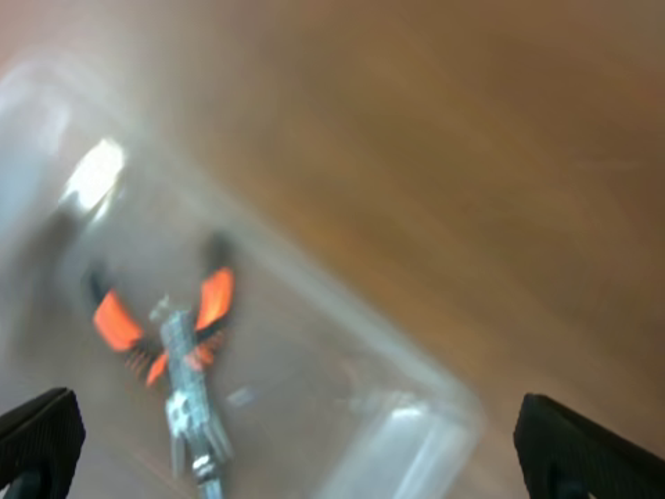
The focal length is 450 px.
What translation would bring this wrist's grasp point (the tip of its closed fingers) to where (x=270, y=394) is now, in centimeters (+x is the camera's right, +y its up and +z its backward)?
(-3.9, -7.4, -23.9)

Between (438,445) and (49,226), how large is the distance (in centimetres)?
34.0

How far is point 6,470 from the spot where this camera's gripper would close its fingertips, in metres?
0.05

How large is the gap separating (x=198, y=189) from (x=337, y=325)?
15.2cm

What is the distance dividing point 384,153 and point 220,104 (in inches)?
5.54

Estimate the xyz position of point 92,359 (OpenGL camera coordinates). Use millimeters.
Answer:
(-177, -81, -316)

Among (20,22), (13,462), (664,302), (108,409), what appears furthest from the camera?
(664,302)

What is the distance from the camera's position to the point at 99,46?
1.159 feet

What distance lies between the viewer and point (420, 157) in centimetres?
38.3

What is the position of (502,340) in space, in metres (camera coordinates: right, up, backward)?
(0.134, -0.072, -0.369)

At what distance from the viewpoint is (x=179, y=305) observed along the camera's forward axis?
0.33m

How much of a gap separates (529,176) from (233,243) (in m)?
0.26

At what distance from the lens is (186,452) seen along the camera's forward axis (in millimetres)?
317

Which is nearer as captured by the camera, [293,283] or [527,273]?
[293,283]

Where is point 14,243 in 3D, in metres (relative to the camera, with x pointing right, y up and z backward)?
(-0.240, 0.005, -0.319)

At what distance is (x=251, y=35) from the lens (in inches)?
14.81

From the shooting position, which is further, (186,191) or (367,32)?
(367,32)

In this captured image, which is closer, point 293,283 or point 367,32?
point 293,283

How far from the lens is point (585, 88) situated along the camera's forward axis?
0.42 meters

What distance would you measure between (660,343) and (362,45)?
0.35m

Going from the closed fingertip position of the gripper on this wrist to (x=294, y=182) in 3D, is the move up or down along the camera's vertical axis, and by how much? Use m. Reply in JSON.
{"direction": "up", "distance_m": 0.089}

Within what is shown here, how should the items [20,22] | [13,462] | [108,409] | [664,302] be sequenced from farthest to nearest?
[664,302] > [20,22] > [108,409] > [13,462]

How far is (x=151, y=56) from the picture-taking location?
35.9cm

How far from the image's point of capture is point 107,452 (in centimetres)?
30.8

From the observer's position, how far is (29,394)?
1.002 feet

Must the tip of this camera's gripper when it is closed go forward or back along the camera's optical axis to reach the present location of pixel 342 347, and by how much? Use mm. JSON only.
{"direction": "forward", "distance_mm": 253}

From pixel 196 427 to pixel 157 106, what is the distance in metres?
0.25
